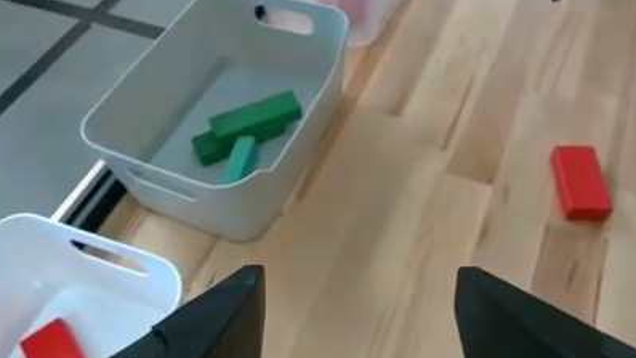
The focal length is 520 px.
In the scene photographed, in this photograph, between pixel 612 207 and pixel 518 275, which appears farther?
pixel 612 207

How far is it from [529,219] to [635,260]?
0.076 meters

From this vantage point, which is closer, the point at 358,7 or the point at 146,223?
the point at 146,223

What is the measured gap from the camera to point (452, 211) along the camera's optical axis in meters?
0.397

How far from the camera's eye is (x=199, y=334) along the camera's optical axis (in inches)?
2.85

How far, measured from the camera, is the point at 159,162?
0.445 m

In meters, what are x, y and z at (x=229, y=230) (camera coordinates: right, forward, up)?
(-0.064, 0.377, -0.038)

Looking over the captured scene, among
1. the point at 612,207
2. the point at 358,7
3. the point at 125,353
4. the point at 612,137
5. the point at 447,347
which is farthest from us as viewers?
the point at 358,7

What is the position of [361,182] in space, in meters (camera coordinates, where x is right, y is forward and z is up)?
(0.035, 0.420, -0.003)

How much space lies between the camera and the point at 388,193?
1.348ft

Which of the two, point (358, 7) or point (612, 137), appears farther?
point (358, 7)

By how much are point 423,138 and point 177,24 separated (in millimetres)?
227

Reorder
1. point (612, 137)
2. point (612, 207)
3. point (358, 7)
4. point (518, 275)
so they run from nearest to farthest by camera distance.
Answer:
point (518, 275)
point (612, 207)
point (612, 137)
point (358, 7)

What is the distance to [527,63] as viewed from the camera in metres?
0.490

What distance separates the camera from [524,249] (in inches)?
14.63

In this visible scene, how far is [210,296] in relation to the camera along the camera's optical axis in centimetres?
8.7

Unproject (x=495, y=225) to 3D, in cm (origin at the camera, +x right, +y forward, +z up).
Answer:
(13.3, 38.6, -3.5)

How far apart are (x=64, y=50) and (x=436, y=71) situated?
1.998 metres

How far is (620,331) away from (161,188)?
1.062 feet

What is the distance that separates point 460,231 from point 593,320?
0.105 meters

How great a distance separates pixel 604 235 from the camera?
14.72 inches

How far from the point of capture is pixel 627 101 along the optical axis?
452mm

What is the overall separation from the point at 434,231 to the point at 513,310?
30.9cm
